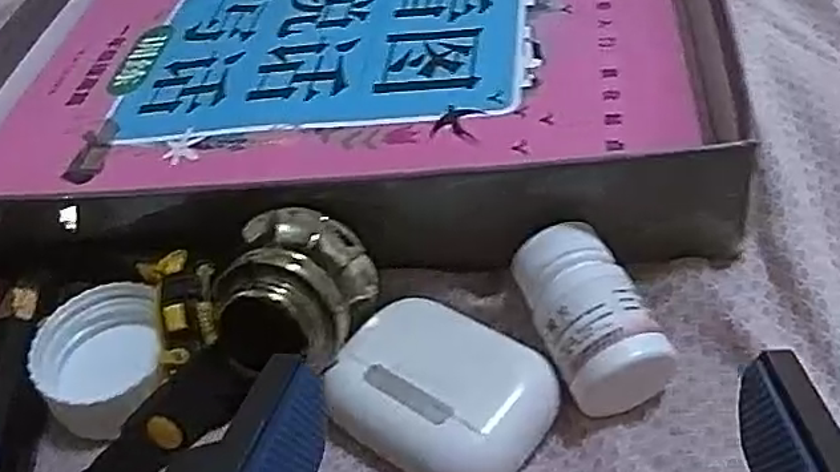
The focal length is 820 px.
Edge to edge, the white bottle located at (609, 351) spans 2.6 cm.
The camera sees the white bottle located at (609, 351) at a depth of 18.8 cm.
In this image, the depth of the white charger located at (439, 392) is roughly 19.2 cm.
